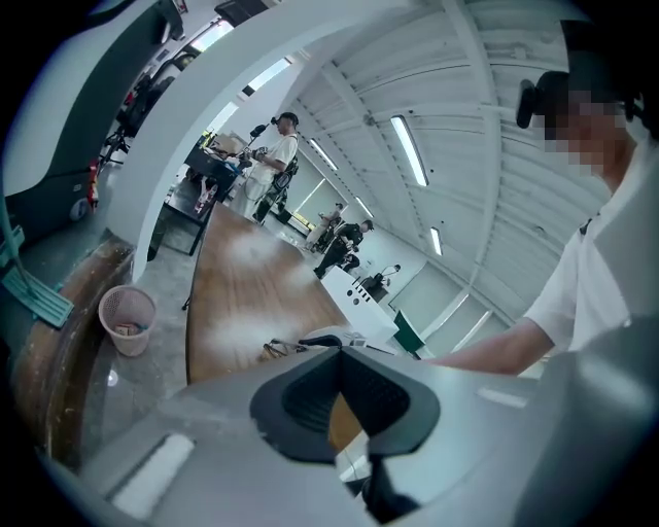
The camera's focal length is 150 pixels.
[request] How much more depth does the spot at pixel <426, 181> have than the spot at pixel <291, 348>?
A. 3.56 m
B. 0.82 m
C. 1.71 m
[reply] C. 1.71 m
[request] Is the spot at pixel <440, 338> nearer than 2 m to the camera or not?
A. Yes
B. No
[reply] B. No
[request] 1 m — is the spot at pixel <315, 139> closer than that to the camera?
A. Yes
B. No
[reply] B. No
